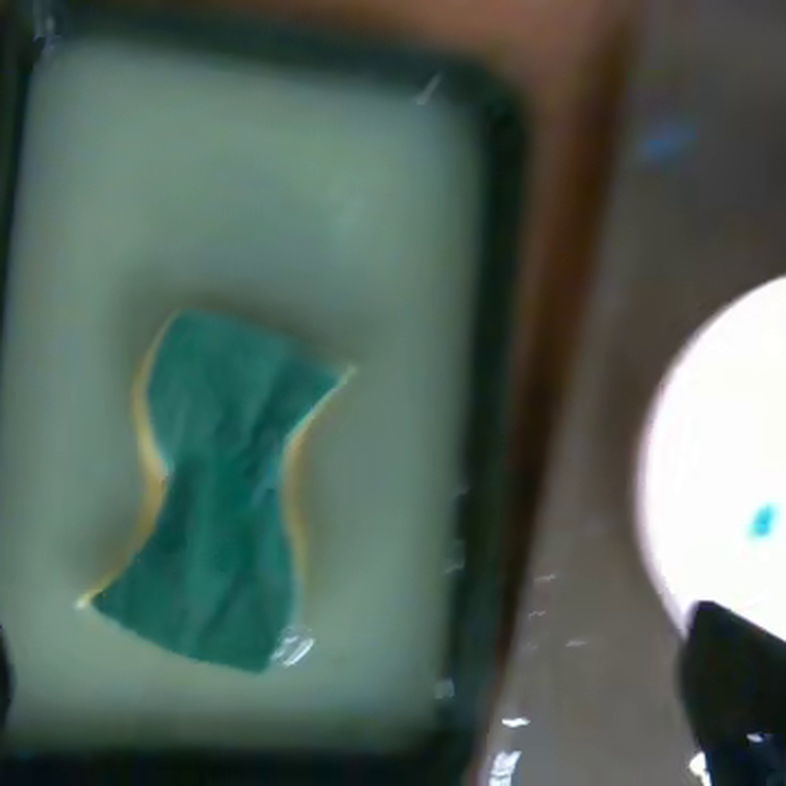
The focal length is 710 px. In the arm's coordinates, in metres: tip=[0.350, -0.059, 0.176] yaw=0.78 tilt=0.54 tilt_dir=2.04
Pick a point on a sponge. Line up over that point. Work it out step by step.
Sponge: at (221, 485)
Spot straight below the gripper: (263, 512)
Offset right in the image ≈ -0.015 m
Offset up in the image ≈ 0.009 m
Image right, in the arm's axes = (cos(yaw), sin(yaw)) = (cos(0.78), sin(0.78)) = (0.711, 0.703)
Image up, in the arm's axes = (-sin(yaw), cos(yaw)) = (-0.703, 0.711)
Move = offset right × image right + offset up × image up = -0.015 × (0.711, 0.703) + 0.009 × (-0.703, 0.711) = (-0.017, -0.004) m
New position = tip + move = (0.350, -0.059) + (-0.017, -0.004) = (0.333, -0.063) m
Length of the move = √((-0.017)² + (-0.004)²) = 0.017 m
Lined up to begin with (within 0.02 m)? 0.017 < 0.02, so yes
